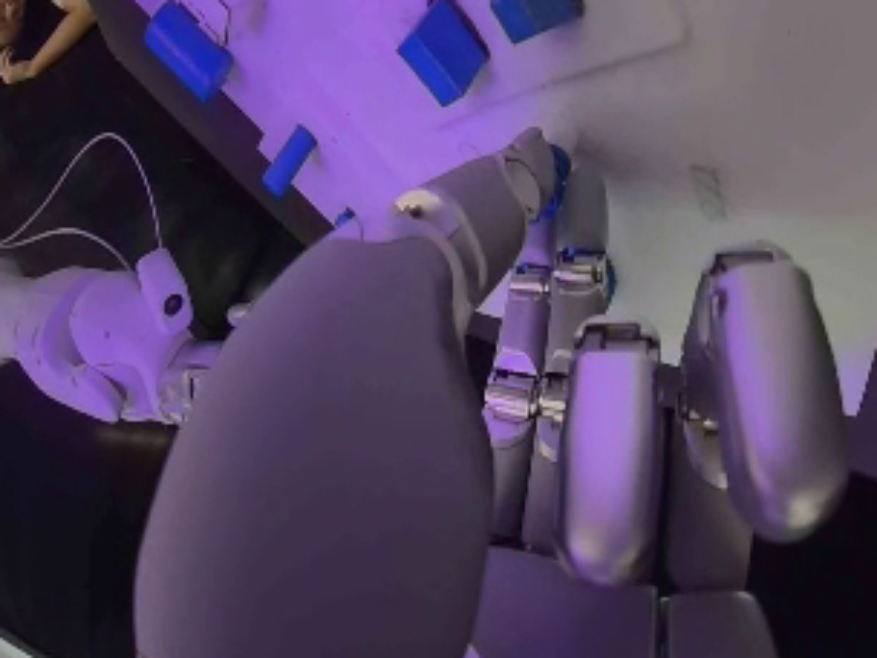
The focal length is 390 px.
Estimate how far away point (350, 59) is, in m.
0.166
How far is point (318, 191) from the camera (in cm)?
31.9
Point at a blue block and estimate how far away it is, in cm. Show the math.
Location: (442, 47)
Endpoints: (422, 22), (471, 83)
Size in pixels = √((471 - 422)² + (83 - 22)²) = 78 px
True size ≈ 2.0 cm
Distance from the camera = focal length × true size / size in pixels = 390 × 2.0 / 78 = 10.0 cm
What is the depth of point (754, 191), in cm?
9.4
